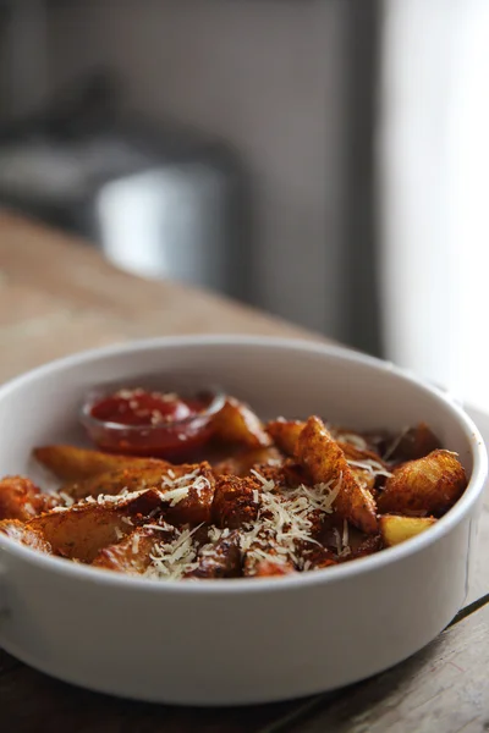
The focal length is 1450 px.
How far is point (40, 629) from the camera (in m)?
0.498
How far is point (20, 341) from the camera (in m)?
0.817
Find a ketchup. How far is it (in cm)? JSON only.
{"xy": [150, 424], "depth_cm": 65.8}
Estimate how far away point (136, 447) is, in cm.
64.9
